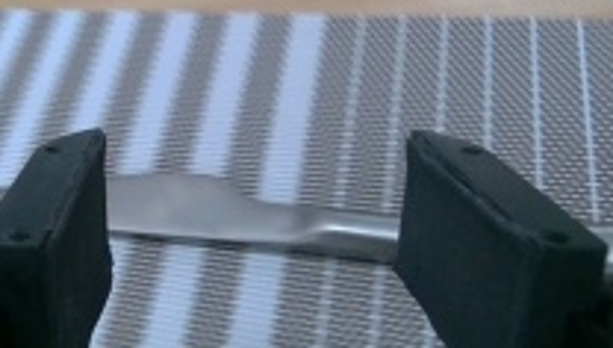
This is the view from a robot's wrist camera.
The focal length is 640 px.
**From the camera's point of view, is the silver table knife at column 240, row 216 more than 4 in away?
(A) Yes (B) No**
A

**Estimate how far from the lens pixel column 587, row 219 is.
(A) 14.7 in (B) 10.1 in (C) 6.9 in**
C

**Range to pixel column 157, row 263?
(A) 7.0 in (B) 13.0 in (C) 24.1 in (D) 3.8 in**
A

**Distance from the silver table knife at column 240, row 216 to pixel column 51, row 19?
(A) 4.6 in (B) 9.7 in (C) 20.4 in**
A

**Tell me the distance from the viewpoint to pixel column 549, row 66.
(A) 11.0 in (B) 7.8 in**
B

